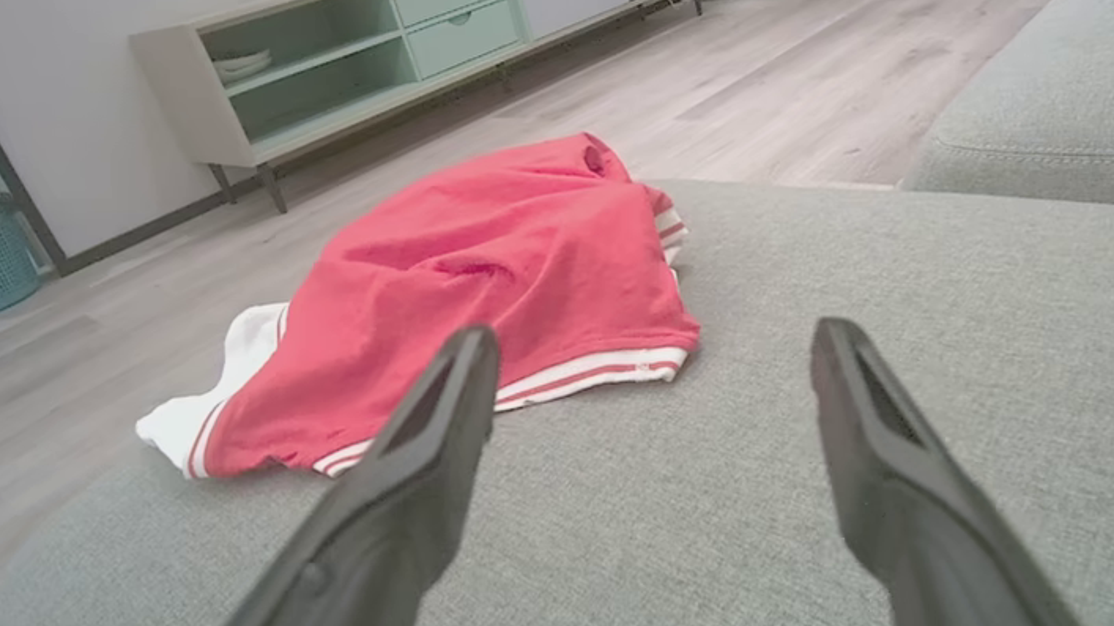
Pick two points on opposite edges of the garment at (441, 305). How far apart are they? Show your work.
True size ≈ 28.4 cm
Edge pixels: (224, 367), (682, 238)
Apparent size = sqrt((682 - 224)^2 + (367 - 238)^2) = 476 px
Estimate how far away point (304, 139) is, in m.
2.041
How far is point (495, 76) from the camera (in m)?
2.993
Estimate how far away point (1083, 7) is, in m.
0.779
